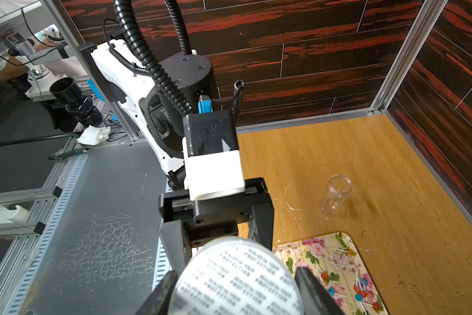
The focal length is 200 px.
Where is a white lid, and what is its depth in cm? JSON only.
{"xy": [235, 305], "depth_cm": 7.5}
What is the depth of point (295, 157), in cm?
71.1
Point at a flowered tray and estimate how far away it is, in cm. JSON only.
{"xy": [328, 254], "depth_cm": 51.7}
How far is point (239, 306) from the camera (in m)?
0.07
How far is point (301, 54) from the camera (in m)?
0.67
